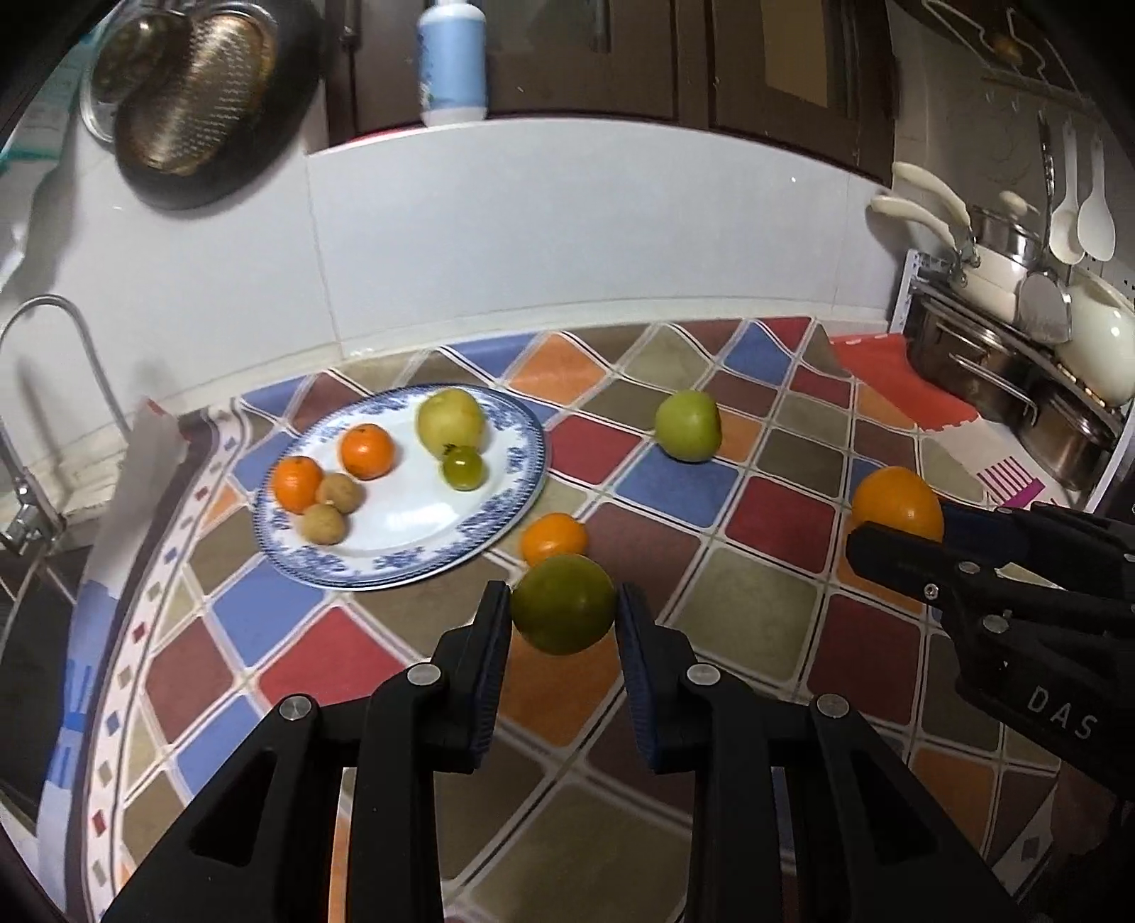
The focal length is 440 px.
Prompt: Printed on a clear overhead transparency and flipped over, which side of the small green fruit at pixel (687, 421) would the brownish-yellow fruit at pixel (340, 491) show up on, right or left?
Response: Right.

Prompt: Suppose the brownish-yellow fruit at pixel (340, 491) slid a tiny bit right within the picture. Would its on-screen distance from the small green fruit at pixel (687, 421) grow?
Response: No.

